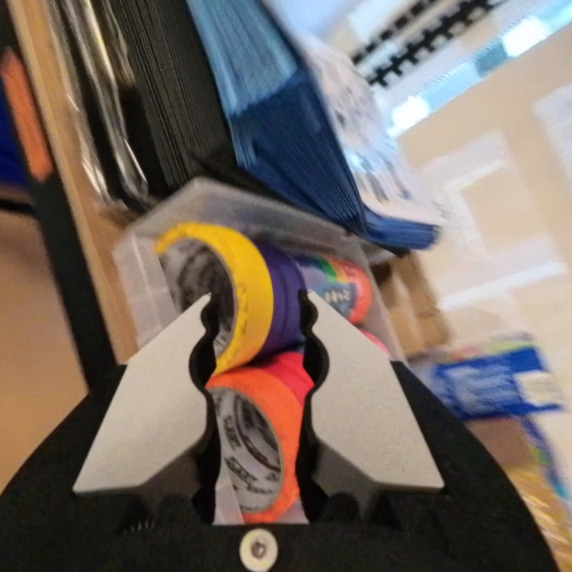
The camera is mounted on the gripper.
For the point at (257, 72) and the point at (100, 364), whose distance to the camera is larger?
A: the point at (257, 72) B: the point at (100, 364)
B: the point at (100, 364)
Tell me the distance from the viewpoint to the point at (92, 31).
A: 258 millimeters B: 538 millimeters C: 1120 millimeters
A: 258 millimeters
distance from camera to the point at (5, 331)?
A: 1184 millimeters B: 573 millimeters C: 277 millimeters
B: 573 millimeters
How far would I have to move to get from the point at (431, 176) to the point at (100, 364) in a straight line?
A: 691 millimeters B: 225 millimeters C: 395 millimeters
A: 691 millimeters
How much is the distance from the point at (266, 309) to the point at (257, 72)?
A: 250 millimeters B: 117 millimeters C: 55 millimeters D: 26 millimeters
B: 117 millimeters
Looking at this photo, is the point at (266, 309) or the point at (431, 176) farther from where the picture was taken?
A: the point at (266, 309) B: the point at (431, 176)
B: the point at (431, 176)
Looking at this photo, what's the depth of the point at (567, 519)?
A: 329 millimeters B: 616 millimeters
A: 329 millimeters
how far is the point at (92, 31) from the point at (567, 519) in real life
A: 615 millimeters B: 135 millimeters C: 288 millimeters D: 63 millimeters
A: 615 millimeters
